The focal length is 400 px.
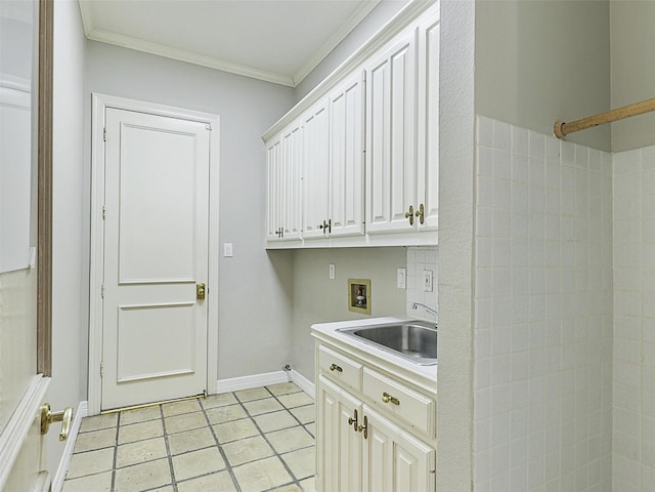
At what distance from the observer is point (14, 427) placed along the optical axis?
0.61m

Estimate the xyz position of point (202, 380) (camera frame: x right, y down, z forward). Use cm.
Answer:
(-102, 110, 323)

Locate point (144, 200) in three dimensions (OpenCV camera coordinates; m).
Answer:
(-1.40, -0.35, 3.02)

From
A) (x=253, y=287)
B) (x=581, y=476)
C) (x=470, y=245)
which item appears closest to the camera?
(x=470, y=245)

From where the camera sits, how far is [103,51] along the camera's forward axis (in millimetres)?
2922

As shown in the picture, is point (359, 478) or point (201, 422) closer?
point (359, 478)

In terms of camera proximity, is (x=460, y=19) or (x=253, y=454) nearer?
(x=460, y=19)

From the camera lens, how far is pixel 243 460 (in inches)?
87.6

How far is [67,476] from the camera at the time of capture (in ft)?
6.84

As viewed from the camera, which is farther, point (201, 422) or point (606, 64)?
point (201, 422)

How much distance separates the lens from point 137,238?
3000 mm

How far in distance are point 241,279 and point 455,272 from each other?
8.63 feet

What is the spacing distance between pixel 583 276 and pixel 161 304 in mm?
2825

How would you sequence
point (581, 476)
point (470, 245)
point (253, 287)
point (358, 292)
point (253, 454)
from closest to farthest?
point (470, 245)
point (581, 476)
point (253, 454)
point (358, 292)
point (253, 287)

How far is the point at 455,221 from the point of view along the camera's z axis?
1.01 m

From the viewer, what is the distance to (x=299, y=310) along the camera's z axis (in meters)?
3.52

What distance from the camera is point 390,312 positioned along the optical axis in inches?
94.0

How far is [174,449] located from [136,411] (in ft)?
2.48

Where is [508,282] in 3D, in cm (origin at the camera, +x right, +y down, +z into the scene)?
(46, 9, 101)

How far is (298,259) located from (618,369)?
2610 mm

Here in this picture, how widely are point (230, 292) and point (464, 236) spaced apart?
8.78ft

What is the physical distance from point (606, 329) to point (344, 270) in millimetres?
1791

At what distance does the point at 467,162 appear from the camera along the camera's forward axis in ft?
3.23
